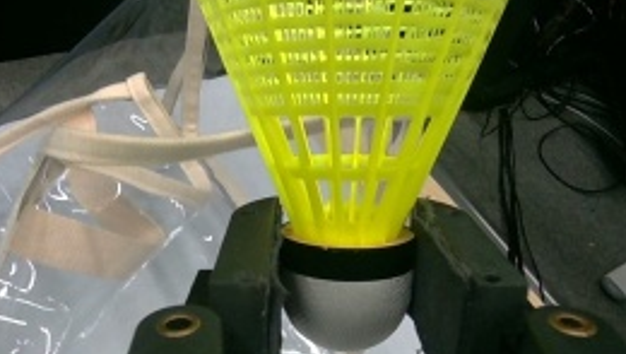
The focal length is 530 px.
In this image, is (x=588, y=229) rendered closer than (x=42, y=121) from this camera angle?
No

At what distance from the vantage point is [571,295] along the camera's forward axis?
4.188 ft

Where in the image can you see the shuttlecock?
[352, 104]

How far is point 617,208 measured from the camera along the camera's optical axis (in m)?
1.514

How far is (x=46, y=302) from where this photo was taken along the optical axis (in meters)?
0.311

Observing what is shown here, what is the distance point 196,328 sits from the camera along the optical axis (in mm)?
66

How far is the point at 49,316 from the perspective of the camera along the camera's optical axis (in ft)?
1.009

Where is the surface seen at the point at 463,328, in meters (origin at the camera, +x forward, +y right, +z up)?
(0.073, 0.021, -0.021)

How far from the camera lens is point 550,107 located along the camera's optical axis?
1.779 metres

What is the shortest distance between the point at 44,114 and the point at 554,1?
5.489ft

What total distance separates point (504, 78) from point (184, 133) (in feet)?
4.943

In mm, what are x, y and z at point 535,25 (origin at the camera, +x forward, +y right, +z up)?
(1609, 667, 453)

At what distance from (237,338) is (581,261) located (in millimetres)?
1475

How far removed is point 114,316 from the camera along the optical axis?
0.320 m

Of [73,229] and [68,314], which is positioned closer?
[73,229]

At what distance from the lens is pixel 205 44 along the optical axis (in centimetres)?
31.6

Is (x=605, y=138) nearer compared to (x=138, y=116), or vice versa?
(x=138, y=116)

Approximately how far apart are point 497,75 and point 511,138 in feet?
0.656
